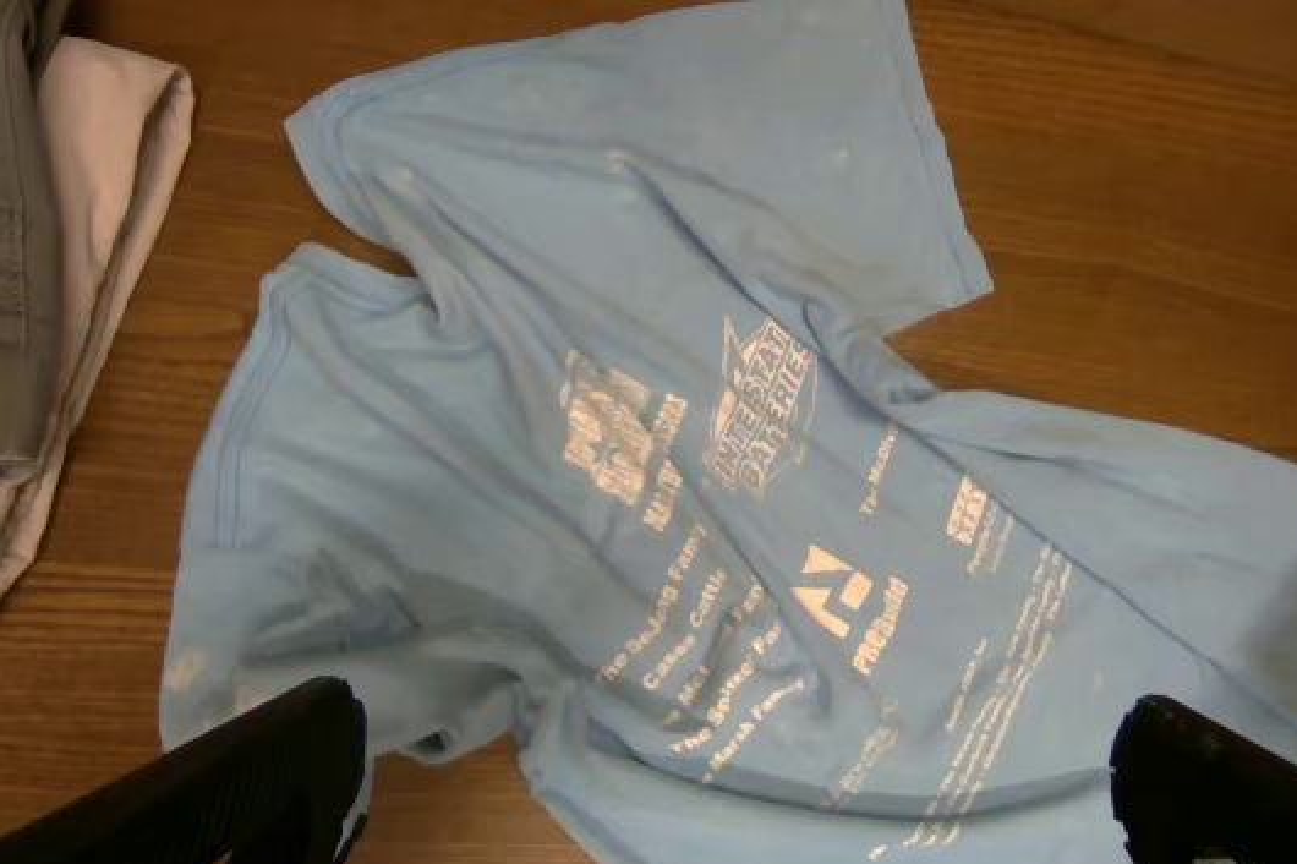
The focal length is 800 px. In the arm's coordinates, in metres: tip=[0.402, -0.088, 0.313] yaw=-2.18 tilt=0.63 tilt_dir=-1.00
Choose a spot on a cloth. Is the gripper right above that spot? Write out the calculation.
Cloth: pixel (113, 94)
Spot straight below the gripper: (575, 583)
Error right in the image: about -0.204 m
Error up in the image: about 0.209 m
Image right, in the arm's axes = (cos(yaw), sin(yaw)) = (cos(-2.18), sin(-2.18)) = (-0.572, -0.820)
Image up, in the arm's axes = (-sin(yaw), cos(yaw)) = (0.820, -0.572)
Move = error right * image right + error up * image up = -0.204 * (-0.572, -0.820) + 0.209 * (0.820, -0.572) = (0.288, 0.048) m
Target = tip + move = (0.402, -0.088) + (0.288, 0.048) = (0.690, -0.040) m
Distance to move = sqrt(0.288^2 + 0.048^2) = 0.292 m
Lined up (within 0.02 m)? 0.292 >= 0.02, so no
